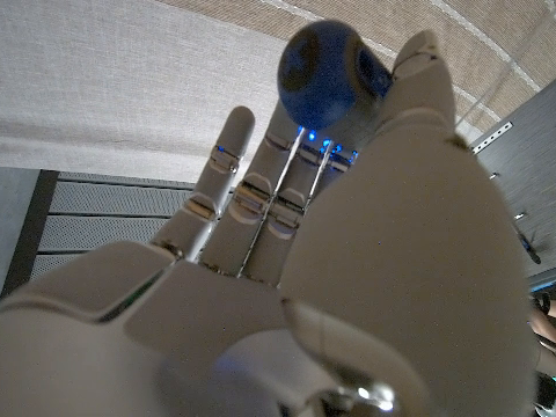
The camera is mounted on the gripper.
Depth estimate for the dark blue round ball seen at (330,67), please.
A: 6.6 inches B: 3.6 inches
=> B: 3.6 inches
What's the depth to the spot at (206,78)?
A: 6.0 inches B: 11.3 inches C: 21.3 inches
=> C: 21.3 inches
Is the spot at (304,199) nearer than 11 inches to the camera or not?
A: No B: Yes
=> B: Yes
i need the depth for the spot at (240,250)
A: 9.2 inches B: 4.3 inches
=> B: 4.3 inches
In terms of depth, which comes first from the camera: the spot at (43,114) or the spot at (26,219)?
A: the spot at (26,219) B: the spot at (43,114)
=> B: the spot at (43,114)
